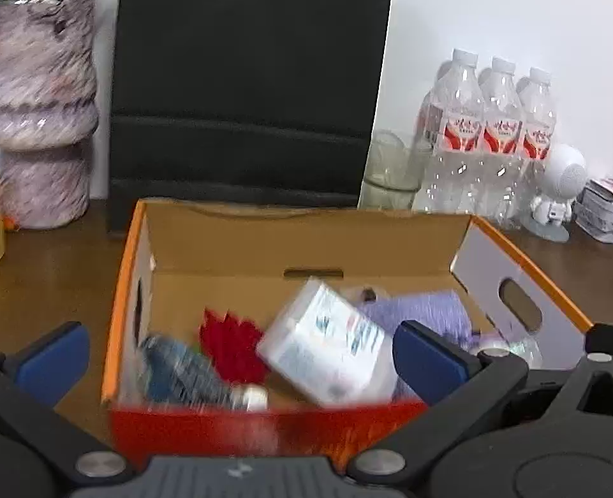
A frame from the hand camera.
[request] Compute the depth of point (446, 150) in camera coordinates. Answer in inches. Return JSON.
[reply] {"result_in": 22.1}
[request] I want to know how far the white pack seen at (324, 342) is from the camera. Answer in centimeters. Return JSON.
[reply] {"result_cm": 28.0}
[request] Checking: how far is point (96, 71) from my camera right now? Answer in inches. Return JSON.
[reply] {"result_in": 18.5}
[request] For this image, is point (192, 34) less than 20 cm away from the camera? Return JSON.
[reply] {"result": false}
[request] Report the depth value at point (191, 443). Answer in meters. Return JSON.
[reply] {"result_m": 0.218}
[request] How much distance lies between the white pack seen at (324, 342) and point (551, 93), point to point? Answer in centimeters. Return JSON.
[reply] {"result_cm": 56.1}
